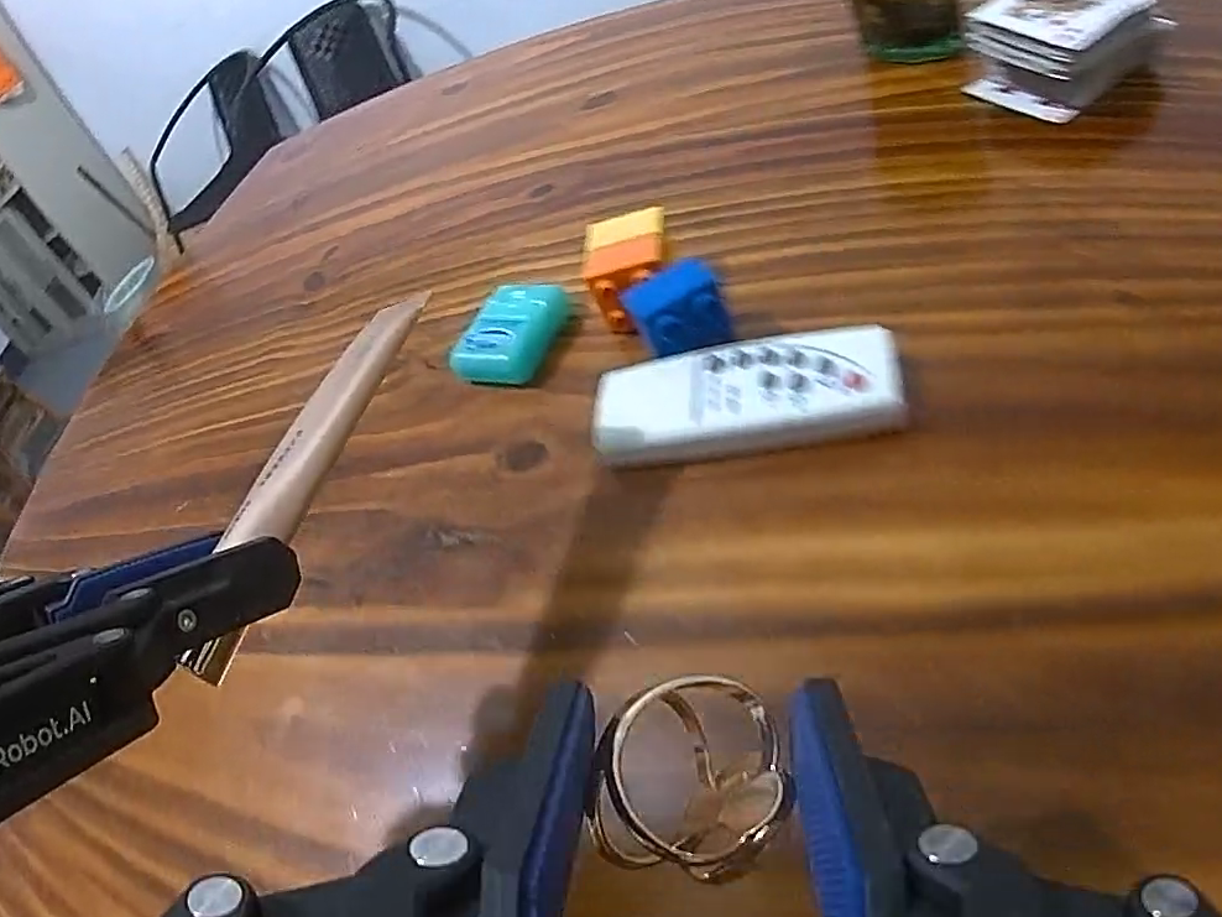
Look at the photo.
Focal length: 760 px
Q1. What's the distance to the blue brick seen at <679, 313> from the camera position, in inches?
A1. It's about 10.4 inches away.

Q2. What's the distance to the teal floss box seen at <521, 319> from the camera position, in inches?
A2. It's about 12.1 inches away.

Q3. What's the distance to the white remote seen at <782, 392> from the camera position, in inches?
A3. It's about 9.6 inches away.

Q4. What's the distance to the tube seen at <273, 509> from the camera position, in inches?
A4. It's about 7.2 inches away.

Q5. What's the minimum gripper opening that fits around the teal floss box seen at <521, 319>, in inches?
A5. About 2.0 inches.

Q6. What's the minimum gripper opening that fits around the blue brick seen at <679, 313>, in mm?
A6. Somewhere near 32 millimetres.

